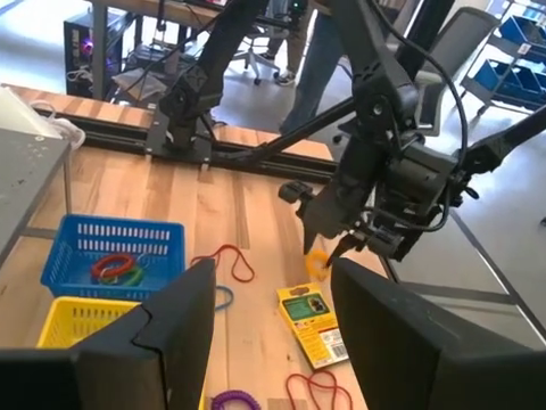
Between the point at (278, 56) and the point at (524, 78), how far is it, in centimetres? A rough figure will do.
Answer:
Approximately 258 cm.
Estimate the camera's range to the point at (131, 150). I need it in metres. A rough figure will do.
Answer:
Approximately 0.68 m.
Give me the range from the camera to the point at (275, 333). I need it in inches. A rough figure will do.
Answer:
Approximately 19 in.
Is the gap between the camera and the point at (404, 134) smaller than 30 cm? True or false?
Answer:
False.
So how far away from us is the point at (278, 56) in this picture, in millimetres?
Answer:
Approximately 3565 mm.
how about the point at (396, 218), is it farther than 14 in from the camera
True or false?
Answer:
True.
